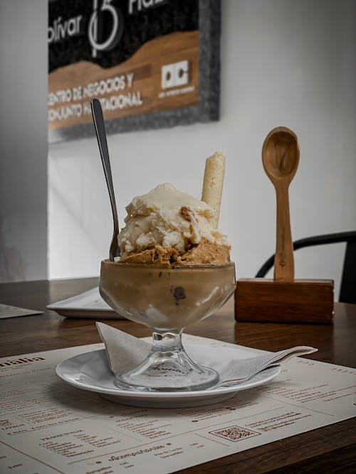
The depth of the paper napkin is 768 mm.
The distance between the lens and the metal spoon at x=106, y=170 is 765 mm.
The white ceramic plate at x=107, y=384 has a depth from the camera of 724 mm.
From the lens, the glass dessert cup is about 719 mm away.
